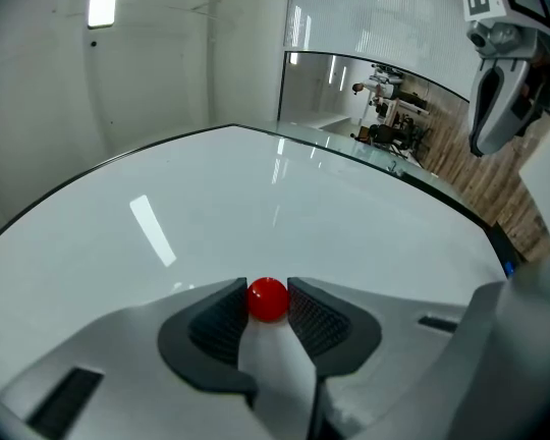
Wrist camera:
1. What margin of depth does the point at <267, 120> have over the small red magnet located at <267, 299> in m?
1.803
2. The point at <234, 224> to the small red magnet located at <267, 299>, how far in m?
0.083
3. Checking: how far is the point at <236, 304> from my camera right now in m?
0.094
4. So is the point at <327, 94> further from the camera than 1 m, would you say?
yes
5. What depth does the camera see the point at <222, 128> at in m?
0.438
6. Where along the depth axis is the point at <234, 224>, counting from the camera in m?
0.157
